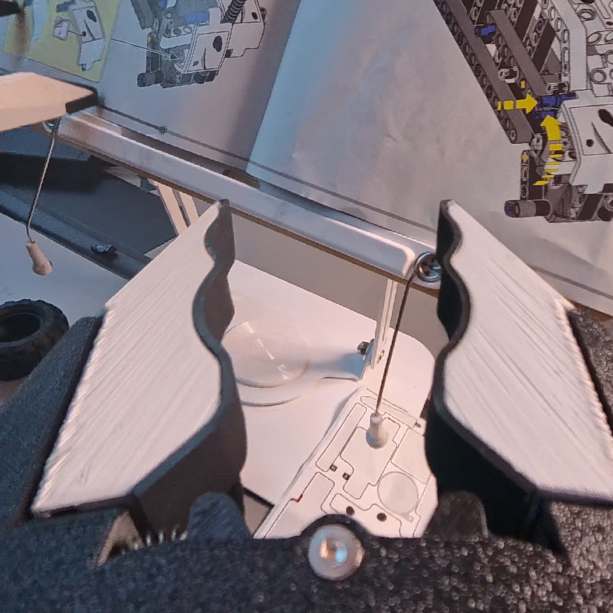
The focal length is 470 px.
[INFO] distance camera to the spot at pixel (563,35) (inches): 5.5
[INFO] distance camera to the spot at pixel (559,333) (inches): 3.3
[INFO] distance camera to the spot at pixel (422,414) (inches): 12.9
